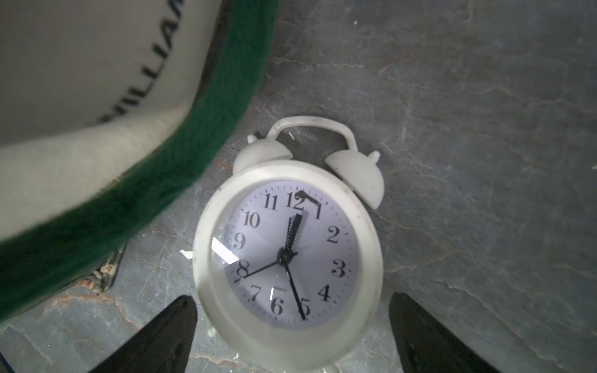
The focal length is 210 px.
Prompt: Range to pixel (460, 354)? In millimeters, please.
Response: 61 millimeters.

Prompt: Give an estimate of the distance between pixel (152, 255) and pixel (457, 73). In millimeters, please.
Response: 220 millimeters.

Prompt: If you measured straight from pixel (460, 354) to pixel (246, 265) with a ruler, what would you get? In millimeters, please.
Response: 84 millimeters.

